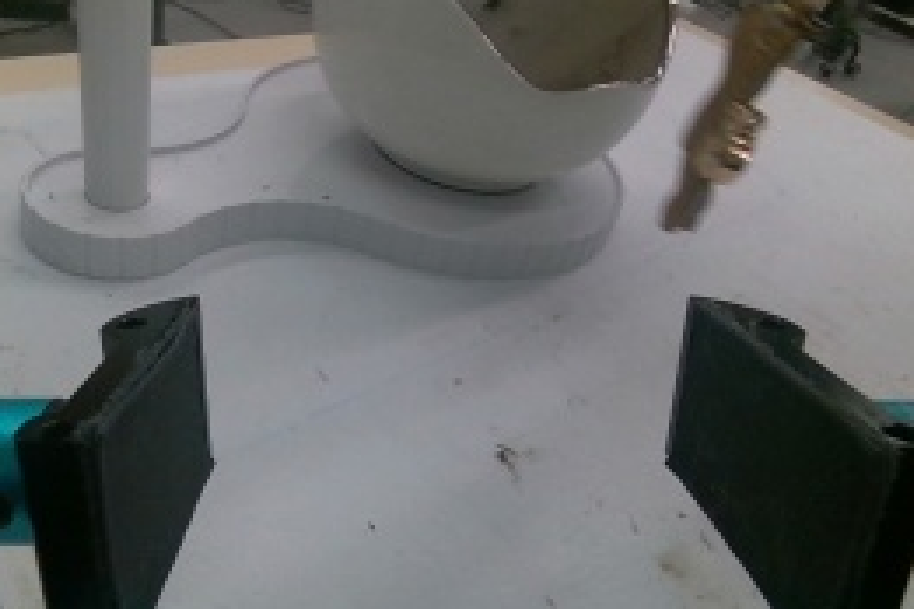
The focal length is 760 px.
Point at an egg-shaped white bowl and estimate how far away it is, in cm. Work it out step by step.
Pixel: (481, 131)
Opposite edges: (317, 34), (641, 110)
Size in pixels = √((641 − 317)² + (110 − 34)²) = 333 px
True size ≈ 11.8 cm
Depth = focal length × true size / size in pixels = 760 × 11.8 / 333 = 26.9 cm
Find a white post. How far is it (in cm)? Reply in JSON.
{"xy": [113, 183], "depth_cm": 23.7}
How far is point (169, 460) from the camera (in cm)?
9.4
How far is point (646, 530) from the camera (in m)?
0.205
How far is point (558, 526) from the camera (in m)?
0.200
